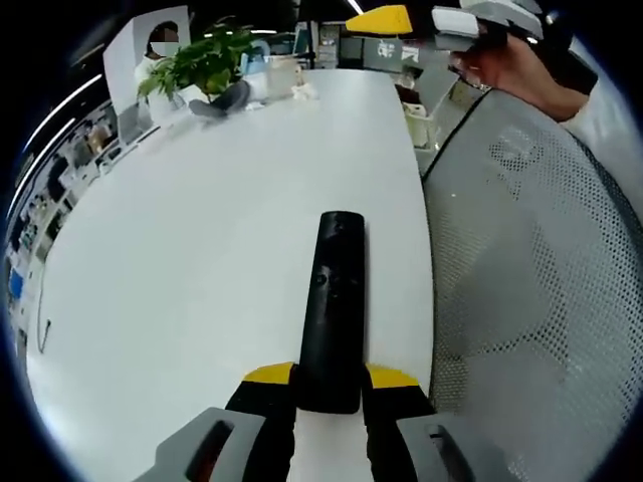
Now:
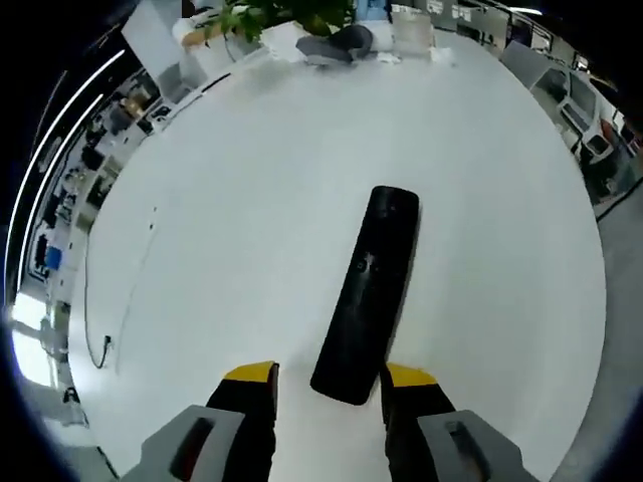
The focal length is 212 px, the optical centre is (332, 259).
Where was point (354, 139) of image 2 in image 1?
[178, 177]
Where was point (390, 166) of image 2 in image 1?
[184, 189]
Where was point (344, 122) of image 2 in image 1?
[181, 167]
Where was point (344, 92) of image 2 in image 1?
[197, 144]
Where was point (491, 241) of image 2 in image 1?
[218, 217]
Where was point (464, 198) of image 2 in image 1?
[214, 196]
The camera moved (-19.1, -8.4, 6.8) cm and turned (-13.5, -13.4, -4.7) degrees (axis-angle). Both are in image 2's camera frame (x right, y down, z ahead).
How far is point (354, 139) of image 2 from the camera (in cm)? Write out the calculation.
In image 1: (178, 177)
Lens distortion: too large to triangulate
Estimated depth ≈ 19.2 cm
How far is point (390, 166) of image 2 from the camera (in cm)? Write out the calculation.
In image 1: (184, 189)
Lens distortion: too large to triangulate
Estimated depth ≈ 17.1 cm
